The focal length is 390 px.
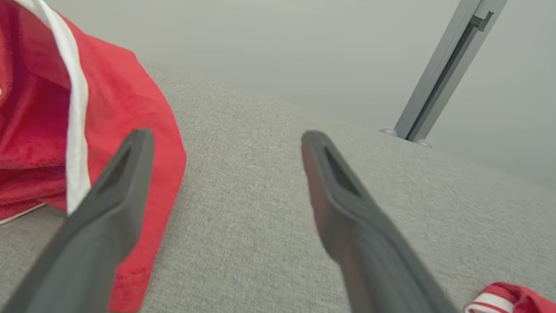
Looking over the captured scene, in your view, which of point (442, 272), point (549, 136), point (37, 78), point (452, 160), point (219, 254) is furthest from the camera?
point (549, 136)

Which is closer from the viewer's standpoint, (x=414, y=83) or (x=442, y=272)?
(x=442, y=272)

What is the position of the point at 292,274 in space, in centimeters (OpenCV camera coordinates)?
(0.9, 7.4, 25.8)

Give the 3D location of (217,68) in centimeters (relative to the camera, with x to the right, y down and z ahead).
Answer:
(-12.6, -18.3, 80.4)

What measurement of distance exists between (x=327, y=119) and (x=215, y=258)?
0.270 meters

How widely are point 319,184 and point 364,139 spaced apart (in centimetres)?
37.5

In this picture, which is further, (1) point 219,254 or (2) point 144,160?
(1) point 219,254

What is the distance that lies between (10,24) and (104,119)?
0.222 ft

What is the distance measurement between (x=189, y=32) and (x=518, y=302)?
70.1 cm

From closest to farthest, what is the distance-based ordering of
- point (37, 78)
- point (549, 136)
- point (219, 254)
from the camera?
point (37, 78) → point (219, 254) → point (549, 136)

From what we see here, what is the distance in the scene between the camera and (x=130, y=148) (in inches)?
3.61

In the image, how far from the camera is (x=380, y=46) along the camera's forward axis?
0.736 metres

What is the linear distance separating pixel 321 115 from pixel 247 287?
28.4 centimetres

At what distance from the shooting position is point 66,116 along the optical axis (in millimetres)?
220

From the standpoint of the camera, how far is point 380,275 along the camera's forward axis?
7.1 cm

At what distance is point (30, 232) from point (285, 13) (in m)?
0.616

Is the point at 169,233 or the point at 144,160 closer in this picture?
the point at 144,160

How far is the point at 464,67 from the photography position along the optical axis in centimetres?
73.2

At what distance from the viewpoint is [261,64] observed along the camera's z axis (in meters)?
0.786

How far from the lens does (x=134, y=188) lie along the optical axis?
0.083m

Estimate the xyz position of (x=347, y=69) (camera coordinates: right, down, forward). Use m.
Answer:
(0.134, -0.168, 0.766)

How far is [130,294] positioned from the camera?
206mm

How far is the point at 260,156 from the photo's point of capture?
0.356 m
